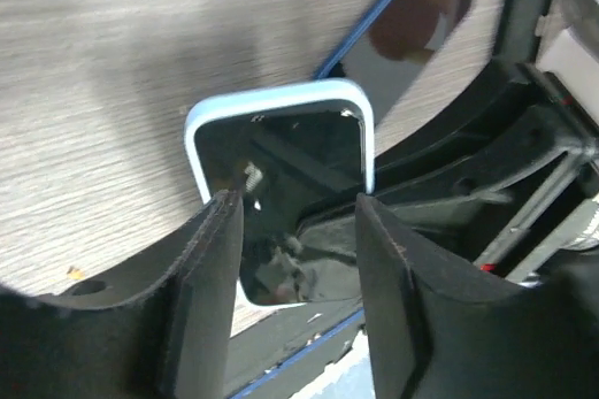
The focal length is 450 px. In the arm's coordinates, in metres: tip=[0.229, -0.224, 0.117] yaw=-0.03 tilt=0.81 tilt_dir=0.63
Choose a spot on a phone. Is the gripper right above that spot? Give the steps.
Phone: at (291, 146)
Spot straight below the gripper: (222, 152)
Offset right in the picture ≈ 0.023 m
Offset up in the picture ≈ 0.001 m
Picture right, in the arm's axes = (cos(yaw), sin(yaw)) = (cos(-0.03), sin(-0.03)) = (1.000, -0.030)
Picture up, in the arm's axes = (-sin(yaw), cos(yaw)) = (0.030, 1.000)
Move = offset right · picture right + offset up · picture up = 0.023 · (1.000, -0.030) + 0.001 · (0.030, 1.000) = (0.023, 0.000) m
New position = tip + move = (0.229, -0.224) + (0.023, 0.000) = (0.252, -0.224) m
Length of the move = √(0.023² + 0.000²) = 0.023 m
Lined up (within 0.02 m)? 0.023 ≥ 0.02, so no
